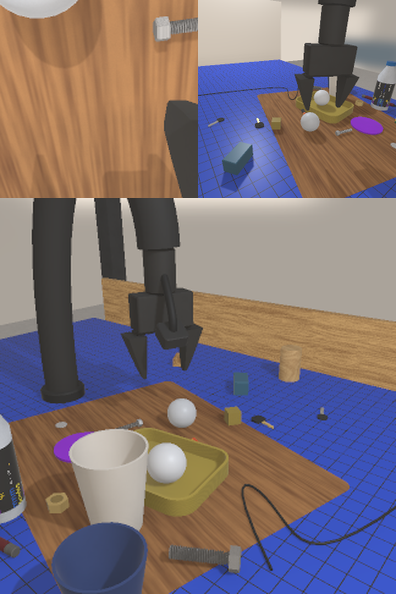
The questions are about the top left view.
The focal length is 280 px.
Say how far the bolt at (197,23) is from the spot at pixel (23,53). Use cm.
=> 10.5 centimeters
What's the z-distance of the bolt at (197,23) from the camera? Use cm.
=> 16.2 centimeters
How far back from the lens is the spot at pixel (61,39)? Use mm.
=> 171 millimeters
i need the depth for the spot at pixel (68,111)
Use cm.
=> 19.9 centimeters
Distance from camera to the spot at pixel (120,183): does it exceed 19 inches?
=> no
